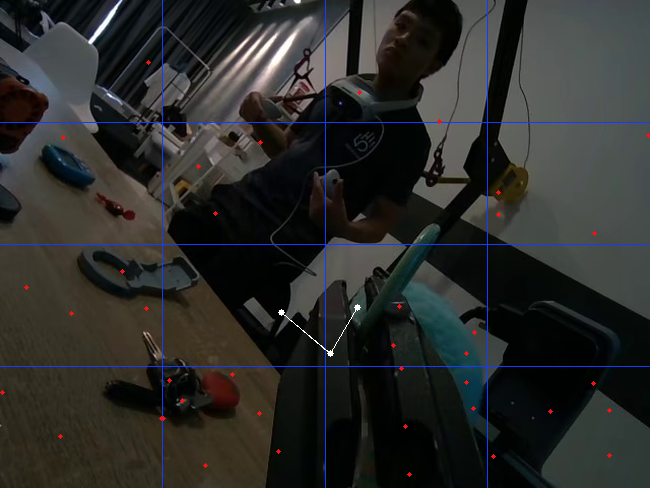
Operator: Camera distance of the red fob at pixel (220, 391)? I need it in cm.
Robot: 36 centimeters
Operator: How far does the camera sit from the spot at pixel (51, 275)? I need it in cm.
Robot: 33 centimeters
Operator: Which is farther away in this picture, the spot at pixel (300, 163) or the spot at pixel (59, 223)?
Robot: the spot at pixel (300, 163)
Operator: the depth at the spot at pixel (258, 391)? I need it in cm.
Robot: 45 centimeters
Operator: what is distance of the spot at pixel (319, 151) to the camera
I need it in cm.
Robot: 110 centimeters
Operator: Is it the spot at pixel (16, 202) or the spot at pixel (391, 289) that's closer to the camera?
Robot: the spot at pixel (391, 289)
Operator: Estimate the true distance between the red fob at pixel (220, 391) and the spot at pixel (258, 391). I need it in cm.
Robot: 9 centimeters
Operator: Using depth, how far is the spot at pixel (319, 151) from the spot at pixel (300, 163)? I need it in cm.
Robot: 7 centimeters
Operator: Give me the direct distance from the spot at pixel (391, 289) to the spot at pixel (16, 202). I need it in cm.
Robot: 39 centimeters
